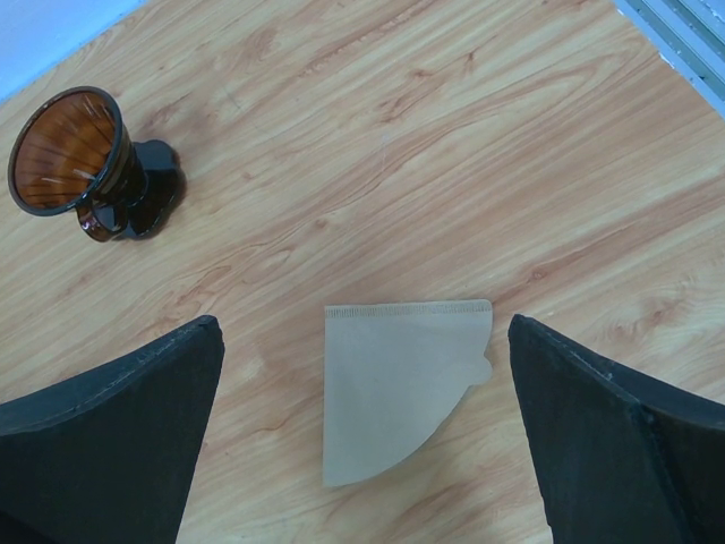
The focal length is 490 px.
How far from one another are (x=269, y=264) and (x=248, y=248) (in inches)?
0.93

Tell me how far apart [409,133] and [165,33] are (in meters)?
0.292

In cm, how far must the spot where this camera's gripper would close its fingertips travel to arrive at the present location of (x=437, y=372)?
17.9

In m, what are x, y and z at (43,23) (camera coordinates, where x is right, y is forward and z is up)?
(-0.333, 0.502, 0.259)

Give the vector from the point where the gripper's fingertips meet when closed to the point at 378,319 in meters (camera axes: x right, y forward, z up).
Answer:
(0.016, 0.185, -0.015)

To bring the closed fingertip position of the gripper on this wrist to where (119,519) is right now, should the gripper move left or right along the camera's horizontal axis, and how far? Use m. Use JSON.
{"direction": "left", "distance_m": 0.040}

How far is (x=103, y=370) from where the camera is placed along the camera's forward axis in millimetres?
99

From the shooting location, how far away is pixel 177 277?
39.7cm

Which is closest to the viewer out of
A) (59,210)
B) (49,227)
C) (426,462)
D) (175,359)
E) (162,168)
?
(175,359)

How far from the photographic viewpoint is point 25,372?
42.1 centimetres

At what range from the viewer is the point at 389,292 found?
1.108ft

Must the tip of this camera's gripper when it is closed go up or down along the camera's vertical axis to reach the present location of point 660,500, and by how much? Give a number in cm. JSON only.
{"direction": "down", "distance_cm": 1.7}

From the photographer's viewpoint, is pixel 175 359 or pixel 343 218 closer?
pixel 175 359

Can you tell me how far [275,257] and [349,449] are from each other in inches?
5.94

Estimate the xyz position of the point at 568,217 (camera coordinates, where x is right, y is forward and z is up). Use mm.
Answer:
(134, 314, 36)

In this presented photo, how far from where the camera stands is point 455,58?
37.2 centimetres

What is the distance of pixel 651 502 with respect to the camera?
0.073 m

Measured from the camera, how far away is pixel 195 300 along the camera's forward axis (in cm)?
38.6

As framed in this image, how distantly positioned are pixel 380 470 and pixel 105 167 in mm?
276

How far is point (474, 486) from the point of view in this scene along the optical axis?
289mm

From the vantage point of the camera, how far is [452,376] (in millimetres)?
310

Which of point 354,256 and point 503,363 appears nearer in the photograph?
point 503,363

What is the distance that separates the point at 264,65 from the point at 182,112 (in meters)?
0.088

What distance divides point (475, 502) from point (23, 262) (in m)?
0.448

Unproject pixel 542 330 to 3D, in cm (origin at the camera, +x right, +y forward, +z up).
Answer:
(4.6, 12.4, -1.5)

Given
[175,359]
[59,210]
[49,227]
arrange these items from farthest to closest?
[49,227] → [59,210] → [175,359]

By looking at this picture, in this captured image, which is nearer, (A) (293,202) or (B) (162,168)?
(A) (293,202)
